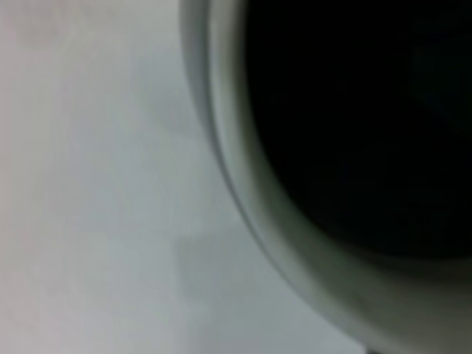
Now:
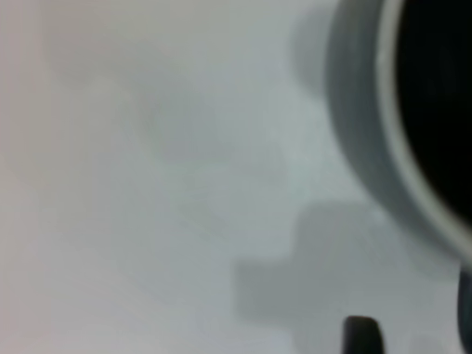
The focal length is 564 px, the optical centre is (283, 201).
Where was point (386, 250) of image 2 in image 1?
out of view
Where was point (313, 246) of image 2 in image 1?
out of view
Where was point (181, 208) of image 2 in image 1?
out of view
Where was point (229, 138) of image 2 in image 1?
out of view
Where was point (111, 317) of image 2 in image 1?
out of view
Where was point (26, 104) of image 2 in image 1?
out of view
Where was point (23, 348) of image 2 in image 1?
out of view
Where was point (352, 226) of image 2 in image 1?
out of view
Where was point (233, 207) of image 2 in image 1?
out of view
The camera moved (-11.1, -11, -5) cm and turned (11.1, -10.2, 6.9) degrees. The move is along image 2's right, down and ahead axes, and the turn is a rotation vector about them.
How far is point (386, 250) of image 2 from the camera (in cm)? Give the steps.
Match in image 1: out of view, so can't triangulate
Depth by eye ≈ 21.8 cm
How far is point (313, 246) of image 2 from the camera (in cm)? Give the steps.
Match in image 1: out of view, so can't triangulate
Depth by eye ≈ 21.9 cm
